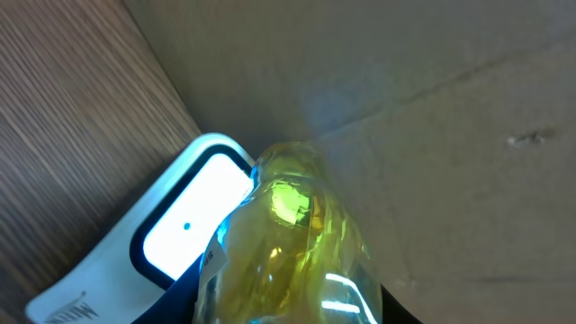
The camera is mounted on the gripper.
The estimated depth of the surface at 190,138 from the camera is 0.260 m.
Measured from the camera, the surface at 157,19 is 0.263 m away.
The distance from the camera to the surface at 551,293 is 0.184 m.
Looking at the surface at 319,133 and the surface at 415,89, the camera sits closer to the surface at 415,89.
The camera sees the surface at 374,23 at a depth of 0.174 m.
